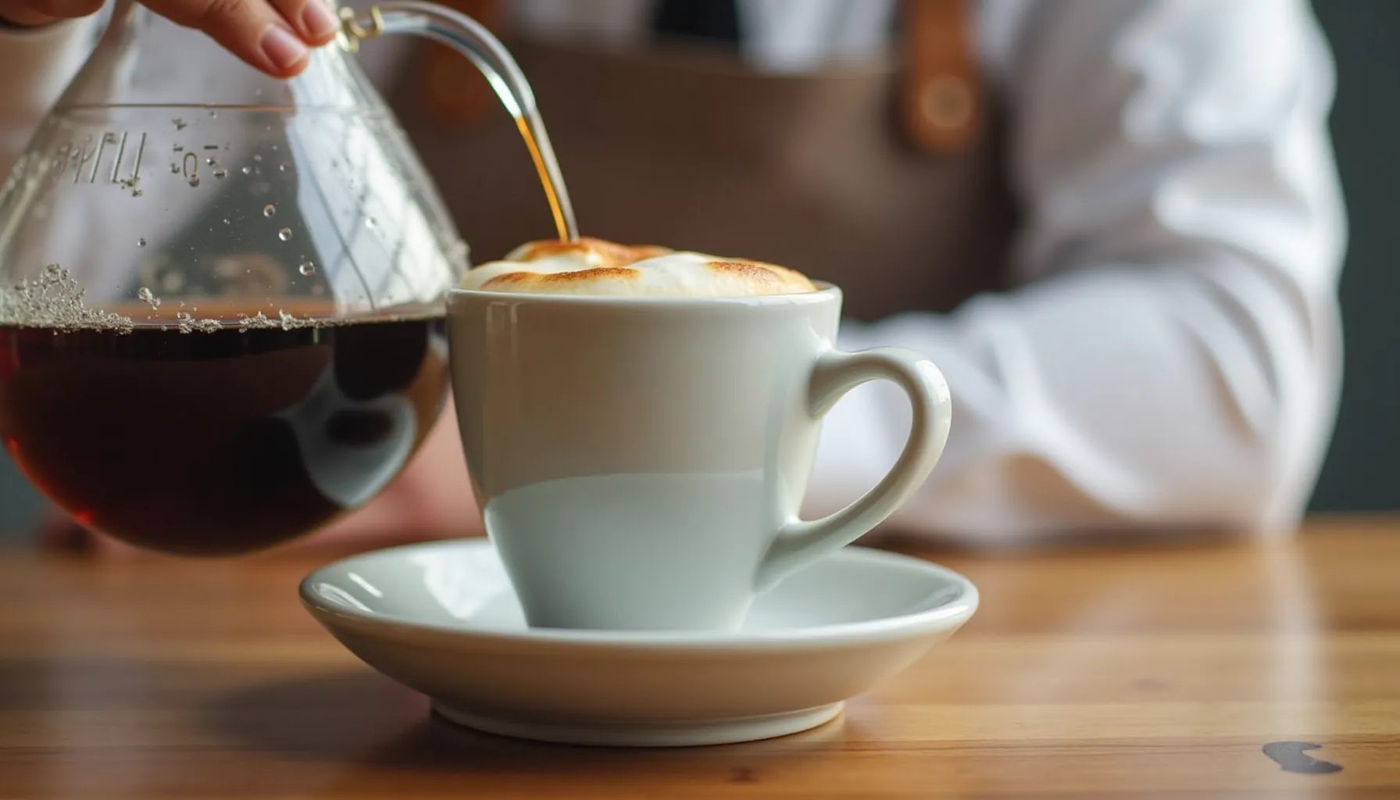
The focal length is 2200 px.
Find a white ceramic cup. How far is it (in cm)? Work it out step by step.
Location: (662, 446)
Edge pixels: (465, 450), (944, 437)
Size in pixels = sqrt((944 - 465)^2 + (450 - 437)^2) = 479 px
Actual size: about 11.0 cm
Depth = focal length * actual size / size in pixels = 2200 * 11.0 / 479 = 50.5 cm
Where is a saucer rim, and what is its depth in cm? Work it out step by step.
Location: (661, 637)
Edge pixels: (302, 604), (969, 616)
Size in pixels = sqrt((969 - 302)^2 + (616 - 604)^2) = 667 px
Actual size: about 14.1 cm
Depth = focal length * actual size / size in pixels = 2200 * 14.1 / 667 = 46.5 cm
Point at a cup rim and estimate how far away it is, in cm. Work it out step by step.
Location: (669, 303)
Edge pixels: (448, 298), (837, 298)
Size in pixels = 837 - 448 = 389 px
Actual size: about 9.0 cm
Depth = focal length * actual size / size in pixels = 2200 * 9.0 / 389 = 50.9 cm
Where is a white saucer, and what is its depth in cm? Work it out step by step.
Location: (630, 669)
Edge pixels: (311, 612), (949, 635)
Size in pixels = sqrt((949 - 311)^2 + (635 - 612)^2) = 638 px
Actual size: about 13.9 cm
Depth = focal length * actual size / size in pixels = 2200 * 13.9 / 638 = 47.9 cm
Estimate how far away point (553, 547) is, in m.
0.513
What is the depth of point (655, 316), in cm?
48.6
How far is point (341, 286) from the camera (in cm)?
53.7
